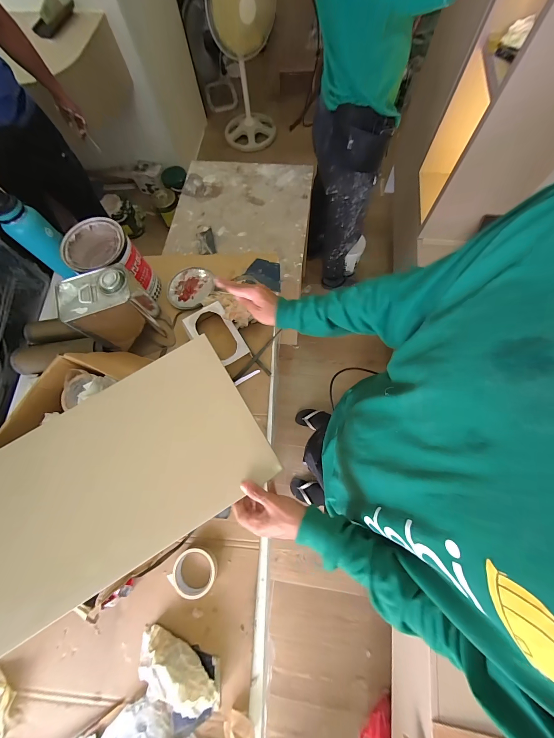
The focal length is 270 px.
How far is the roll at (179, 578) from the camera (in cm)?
60.7
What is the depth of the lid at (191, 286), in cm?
84.5
